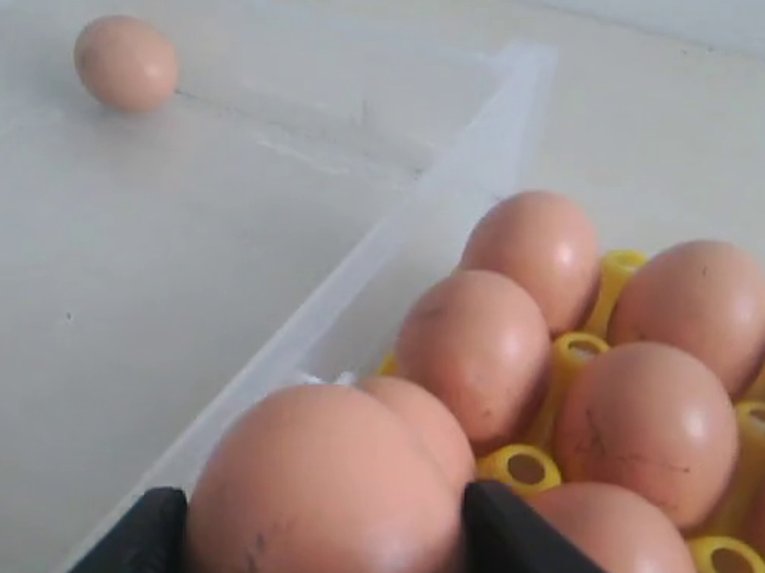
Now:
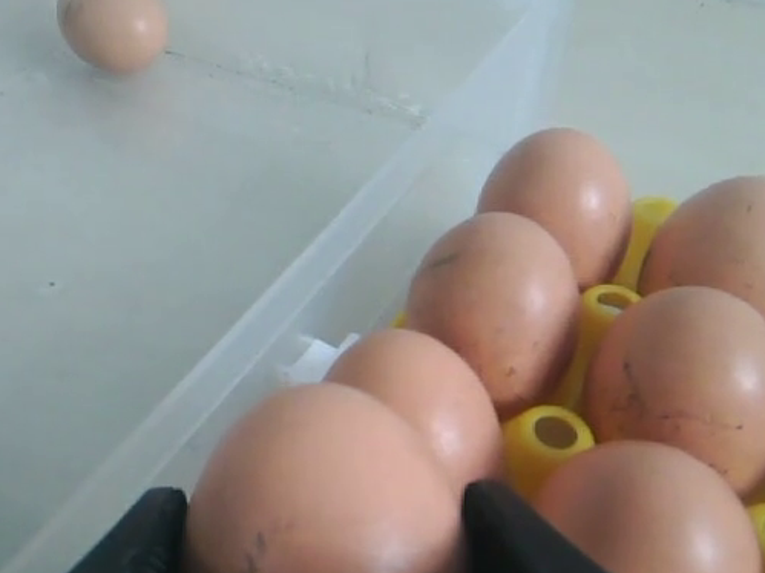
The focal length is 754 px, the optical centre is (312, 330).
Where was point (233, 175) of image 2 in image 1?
[238, 213]
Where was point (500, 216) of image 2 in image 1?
[481, 274]
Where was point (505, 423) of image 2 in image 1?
[480, 459]
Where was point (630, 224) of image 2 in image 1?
[600, 278]
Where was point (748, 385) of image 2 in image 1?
[696, 433]
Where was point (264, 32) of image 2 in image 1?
[270, 79]
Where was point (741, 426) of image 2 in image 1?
[688, 469]
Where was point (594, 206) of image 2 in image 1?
[566, 263]
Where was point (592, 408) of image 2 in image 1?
[560, 447]
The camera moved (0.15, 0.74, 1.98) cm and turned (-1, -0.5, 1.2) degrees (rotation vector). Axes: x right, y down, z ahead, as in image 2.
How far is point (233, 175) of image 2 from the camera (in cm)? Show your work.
Same point in image 1: (238, 213)
Lens distortion: small
With the camera's turn undone = (238, 213) rotated by (1, 0.5, -1.2) degrees = (242, 201)
Parallax in y = 201 - 175 = 26 px
Pixels from centre = 201 - 330 = -129 px
Depth = (focal length * move down - pixels from centre * move ahead) / parallax = (754 * 0.74 - (-129) * 1.98) / 26 = (557.96 - (-255.42)) / 26 = 813.38 / 26 = 31.3 cm
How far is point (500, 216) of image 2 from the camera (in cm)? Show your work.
Same point in image 1: (481, 274)
Lens distortion: small
With the camera's turn undone = (481, 274) rotated by (1, 0.5, -1.2) degrees = (487, 257)
Parallax in y = 257 - 216 = 41 px
Pixels from centre = 257 - 330 = -73 px
Depth = (focal length * move down - pixels from centre * move ahead) / parallax = (754 * 0.74 - (-73) * 1.98) / 41 = (557.96 - (-144.54)) / 41 = 702.5 / 41 = 17.1 cm
